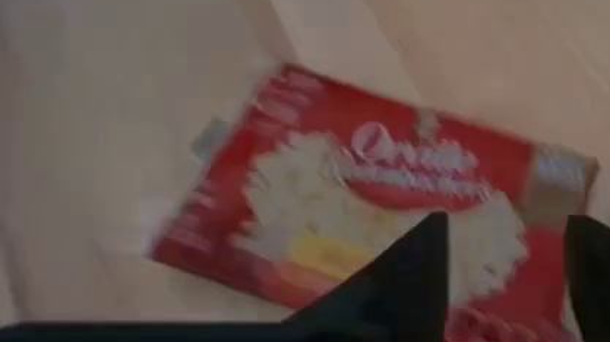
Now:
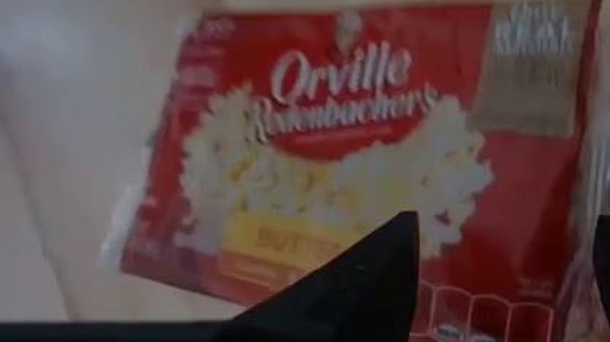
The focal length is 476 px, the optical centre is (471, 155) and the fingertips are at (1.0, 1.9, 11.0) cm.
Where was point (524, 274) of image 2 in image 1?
[545, 318]
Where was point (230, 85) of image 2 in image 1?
[312, 129]
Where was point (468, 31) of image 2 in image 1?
[518, 156]
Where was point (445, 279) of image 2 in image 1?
[490, 311]
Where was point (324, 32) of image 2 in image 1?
[405, 119]
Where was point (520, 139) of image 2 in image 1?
[550, 233]
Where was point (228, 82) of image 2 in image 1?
[311, 126]
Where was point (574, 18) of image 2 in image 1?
[586, 170]
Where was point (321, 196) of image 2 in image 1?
[387, 235]
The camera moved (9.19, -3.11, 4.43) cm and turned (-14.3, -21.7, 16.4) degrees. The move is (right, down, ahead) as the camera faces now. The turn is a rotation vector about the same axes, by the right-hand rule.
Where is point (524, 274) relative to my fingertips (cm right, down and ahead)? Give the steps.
Same point in image 1: (545, 318)
Lens distortion: small
Corrected for the turn = (545, 318) rotated by (14.3, 21.7, -16.4) degrees = (774, 151)
Disparity in x = 774 - 524 = 250 px
Pixels from centre = 774 - 471 = 303 px
Depth = (focal length · move right - pixels from centre · move ahead) / disparity = (476 · 9.19 - 303 · 4.43) / 250 = (4374.44 - 1342.29) / 250 = 3032.15 / 250 = 12.1 cm
Right of the camera = (x - centre x) · depth / focal length = (524 - 471) · 12.1 / 476 = 1.3 cm
Down from the camera = (y - centre y) · depth / focal length = (274 - 155) · 12.1 / 476 = 3.0 cm
Offset = (right, down, depth) - fingertips = (1.3, 3.0, 12.1) - (1.0, 1.9, 11.0) = (0.3, 1.1, 1.1) cm
Would the fingertips close on that exact spot? maybe
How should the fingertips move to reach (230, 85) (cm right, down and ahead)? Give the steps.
Same point in image 1: (312, 129)
Lens distortion: small
Corrected for the turn = (312, 129) rotated by (14.3, 21.7, -16.4) degrees = (476, 31)
Disparity in x = 476 - 230 = 246 px
Pixels from centre = 476 - 471 = 5 px
Depth = (focal length · move right - pixels from centre · move ahead) / disparity = (476 · 9.19 - 5 · 4.43) / 246 = (4374.44 - 22.15) / 246 = 4352.29 / 246 = 17.7 cm
Right of the camera = (x - centre x) · depth / focal length = (230 - 471) · 17.7 / 476 = -9.0 cm
Down from the camera = (y - centre y) · depth / focal length = (85 - 155) · 17.7 / 476 = -2.6 cm
Offset = (right, down, depth) - fingertips = (-9.0, -2.6, 17.7) - (1.0, 1.9, 11.0) = (-10.0, -4.5, 6.7) cm
Would the fingertips close on that exact spot? no
